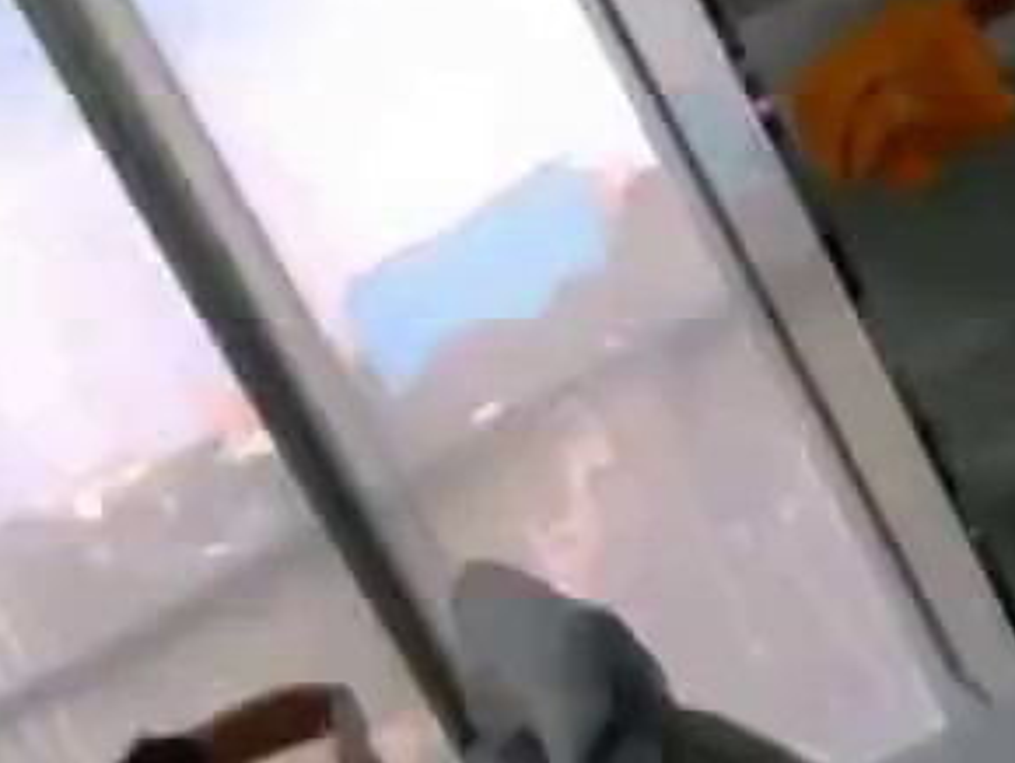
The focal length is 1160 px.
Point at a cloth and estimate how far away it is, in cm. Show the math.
Location: (901, 99)
Endpoints: (855, 32), (944, 162)
Apparent span = √((944 − 855)² + (162 − 32)²) = 158 px
Real span ≈ 14.5 cm
Depth = focal length × real span ÷ apparent span = 1160 × 14.5 ÷ 158 = 106.5 cm
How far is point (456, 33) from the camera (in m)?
1.634
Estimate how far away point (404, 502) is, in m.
1.794
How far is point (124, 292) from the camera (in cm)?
178.2
